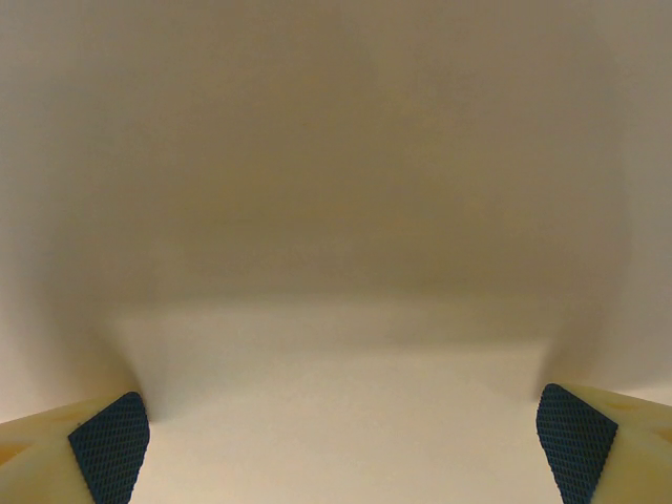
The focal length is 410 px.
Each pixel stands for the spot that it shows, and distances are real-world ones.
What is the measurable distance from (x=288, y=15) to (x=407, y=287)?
2.12 inches

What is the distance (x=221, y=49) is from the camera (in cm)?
6.5

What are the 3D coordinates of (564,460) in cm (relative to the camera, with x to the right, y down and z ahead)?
(4.7, 4.3, 8.4)

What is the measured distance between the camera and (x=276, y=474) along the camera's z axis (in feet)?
0.36

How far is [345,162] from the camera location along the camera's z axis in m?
0.07

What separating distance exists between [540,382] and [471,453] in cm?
2.7

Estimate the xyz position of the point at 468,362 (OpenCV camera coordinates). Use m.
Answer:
(0.030, 0.025, 0.094)

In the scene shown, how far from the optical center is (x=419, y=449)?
0.11m

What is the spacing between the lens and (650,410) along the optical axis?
74mm

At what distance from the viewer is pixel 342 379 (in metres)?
0.10

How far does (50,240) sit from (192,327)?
0.03 metres

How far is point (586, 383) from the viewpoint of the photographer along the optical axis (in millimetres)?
99

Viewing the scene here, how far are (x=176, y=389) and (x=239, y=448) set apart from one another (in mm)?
24

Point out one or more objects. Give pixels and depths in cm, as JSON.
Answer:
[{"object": "sheet", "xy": [336, 210], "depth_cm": 7.7}]

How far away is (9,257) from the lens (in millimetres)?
79

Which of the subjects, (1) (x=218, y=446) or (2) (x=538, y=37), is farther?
(1) (x=218, y=446)

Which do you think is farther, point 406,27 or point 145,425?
point 145,425
